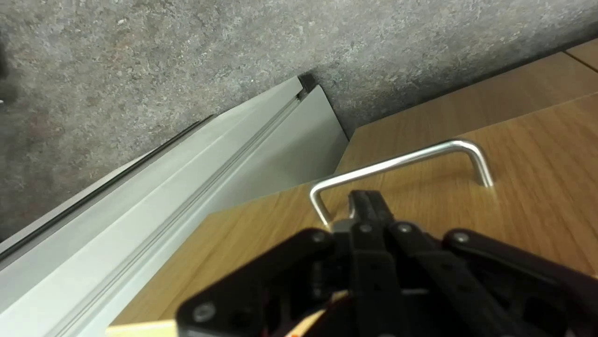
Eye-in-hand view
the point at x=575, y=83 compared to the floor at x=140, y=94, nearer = point at x=575, y=83
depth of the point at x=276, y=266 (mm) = 104
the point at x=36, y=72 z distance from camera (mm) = 1368
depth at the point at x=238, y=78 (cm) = 108.6
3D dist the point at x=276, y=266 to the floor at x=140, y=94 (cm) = 131.3
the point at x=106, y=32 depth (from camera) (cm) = 116.7
